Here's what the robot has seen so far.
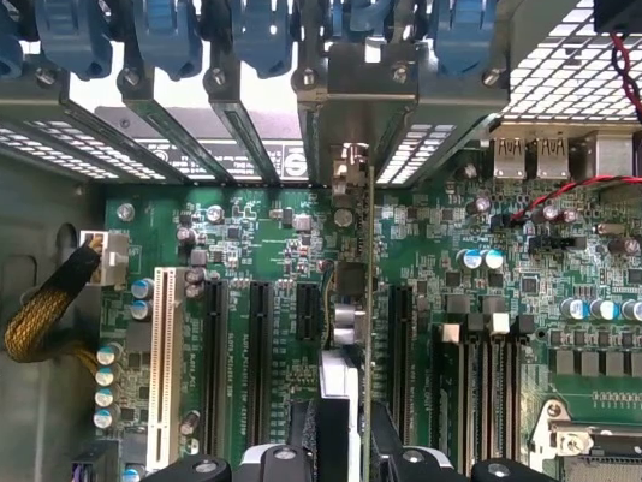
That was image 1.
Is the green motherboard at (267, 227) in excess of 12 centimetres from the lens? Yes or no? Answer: Yes.
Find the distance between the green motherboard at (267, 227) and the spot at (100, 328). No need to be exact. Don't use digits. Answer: Nine centimetres.
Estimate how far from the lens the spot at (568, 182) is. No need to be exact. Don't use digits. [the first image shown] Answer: Twenty-one centimetres.
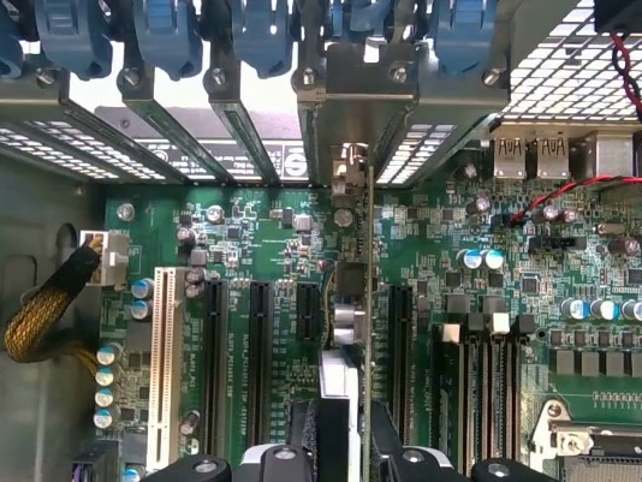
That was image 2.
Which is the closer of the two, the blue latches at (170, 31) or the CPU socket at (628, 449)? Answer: The blue latches.
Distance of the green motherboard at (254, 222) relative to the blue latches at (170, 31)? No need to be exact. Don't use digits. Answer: Thirteen centimetres.
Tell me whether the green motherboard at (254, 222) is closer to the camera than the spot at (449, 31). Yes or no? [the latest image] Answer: No.
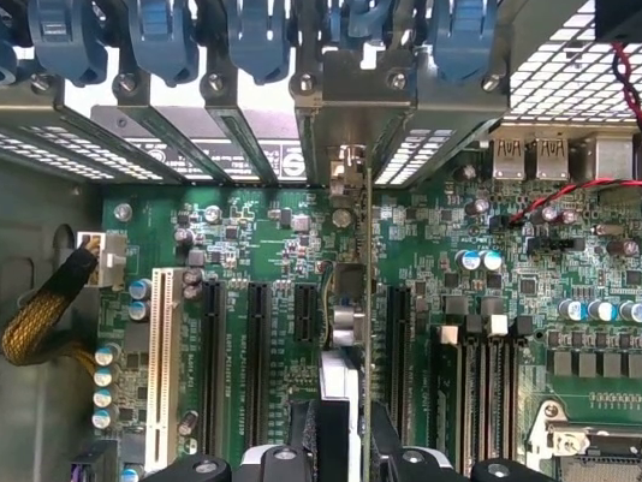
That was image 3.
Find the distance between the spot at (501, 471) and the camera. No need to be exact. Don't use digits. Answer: Ten centimetres.
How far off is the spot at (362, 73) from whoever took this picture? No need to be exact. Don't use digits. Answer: Ten centimetres.
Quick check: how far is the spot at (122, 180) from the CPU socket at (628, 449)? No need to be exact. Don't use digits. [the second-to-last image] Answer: Twenty-five centimetres.
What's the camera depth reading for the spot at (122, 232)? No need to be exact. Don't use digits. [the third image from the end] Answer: Twenty-two centimetres.
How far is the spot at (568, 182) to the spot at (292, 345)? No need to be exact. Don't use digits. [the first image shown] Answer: Fourteen centimetres.
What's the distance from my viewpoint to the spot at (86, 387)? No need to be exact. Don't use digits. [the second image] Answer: Twenty-one centimetres.
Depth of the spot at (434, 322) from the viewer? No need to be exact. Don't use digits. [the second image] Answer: Twenty-one centimetres.
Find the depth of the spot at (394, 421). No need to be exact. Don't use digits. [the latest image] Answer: Twenty-one centimetres.
